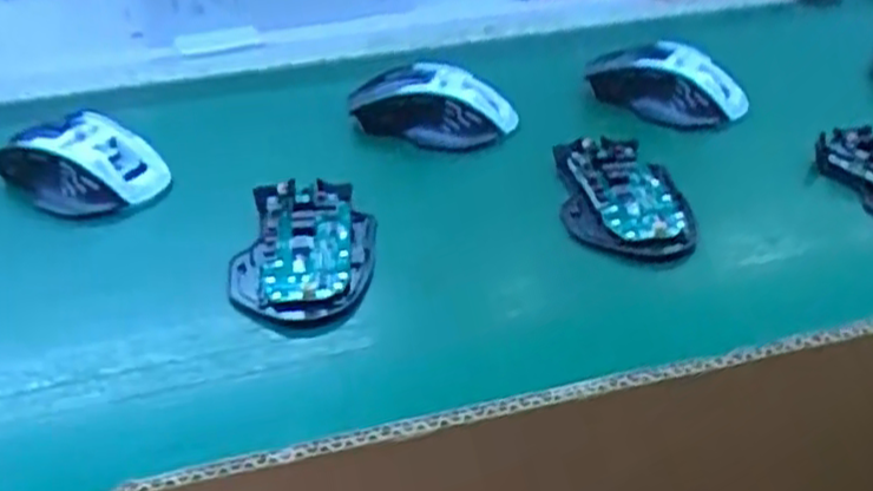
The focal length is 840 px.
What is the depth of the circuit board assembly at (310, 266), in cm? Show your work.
Edges: (294, 180), (294, 334)
True size ≈ 8.3 cm
Size in the image = 334 - 180 = 154 px
Distance = focal length * true size / size in the image = 840 * 8.3 / 154 = 45.3 cm
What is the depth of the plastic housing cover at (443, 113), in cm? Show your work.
Edges: (358, 87), (518, 126)
True size ≈ 10.9 cm
Size in the image = sqrt((518 - 358)^2 + (126 - 87)^2) = 165 px
Distance = focal length * true size / size in the image = 840 * 10.9 / 165 = 55.5 cm
